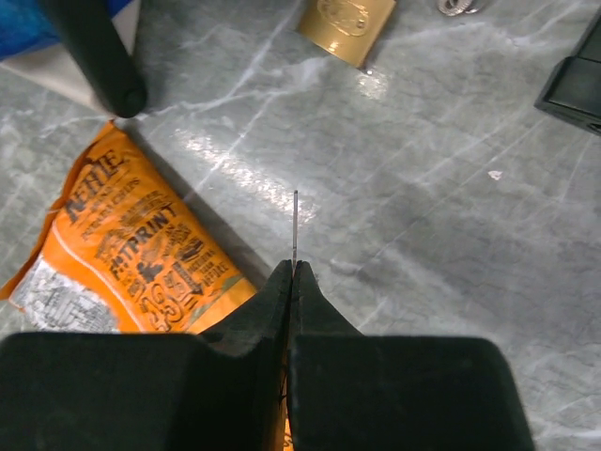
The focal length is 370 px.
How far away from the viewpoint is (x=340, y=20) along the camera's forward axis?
165 millimetres

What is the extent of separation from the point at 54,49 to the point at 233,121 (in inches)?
4.34

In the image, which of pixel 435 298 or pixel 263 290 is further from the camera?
pixel 435 298

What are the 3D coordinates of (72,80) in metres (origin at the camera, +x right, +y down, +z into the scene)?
(-0.134, -0.082, 0.209)

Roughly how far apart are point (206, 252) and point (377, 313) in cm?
10.2

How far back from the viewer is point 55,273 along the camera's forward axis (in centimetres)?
24.1

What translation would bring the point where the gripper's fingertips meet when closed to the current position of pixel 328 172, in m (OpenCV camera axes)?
(0.016, -0.045, 0.045)

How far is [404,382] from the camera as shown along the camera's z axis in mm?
31

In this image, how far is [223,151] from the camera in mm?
215

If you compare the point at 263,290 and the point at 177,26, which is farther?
the point at 177,26

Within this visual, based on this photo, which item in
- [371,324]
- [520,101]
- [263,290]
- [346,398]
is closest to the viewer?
[346,398]

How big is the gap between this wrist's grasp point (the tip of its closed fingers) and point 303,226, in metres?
0.059

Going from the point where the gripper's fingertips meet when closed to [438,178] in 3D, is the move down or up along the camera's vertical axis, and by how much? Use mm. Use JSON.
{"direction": "up", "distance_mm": 39}

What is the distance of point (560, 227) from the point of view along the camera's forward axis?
0.524 feet

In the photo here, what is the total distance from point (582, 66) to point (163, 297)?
0.222 metres

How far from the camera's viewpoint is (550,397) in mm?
176

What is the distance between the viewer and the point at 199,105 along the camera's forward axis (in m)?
0.214

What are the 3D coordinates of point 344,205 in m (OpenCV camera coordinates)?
(0.019, -0.010, 0.194)

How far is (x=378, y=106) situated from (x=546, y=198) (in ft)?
0.279

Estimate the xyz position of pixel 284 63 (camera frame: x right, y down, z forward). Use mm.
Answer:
(-12, -83, 190)

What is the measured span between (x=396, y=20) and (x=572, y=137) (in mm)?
91

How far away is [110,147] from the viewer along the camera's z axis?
0.226m

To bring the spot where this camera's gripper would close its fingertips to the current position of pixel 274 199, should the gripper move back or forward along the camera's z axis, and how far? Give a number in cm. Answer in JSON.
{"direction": "forward", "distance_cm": 6.0}

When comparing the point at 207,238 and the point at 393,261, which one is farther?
the point at 207,238

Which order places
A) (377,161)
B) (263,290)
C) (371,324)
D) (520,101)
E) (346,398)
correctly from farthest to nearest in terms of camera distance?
1. (371,324)
2. (377,161)
3. (520,101)
4. (263,290)
5. (346,398)

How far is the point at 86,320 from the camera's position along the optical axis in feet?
0.812

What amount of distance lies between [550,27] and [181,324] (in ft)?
0.749
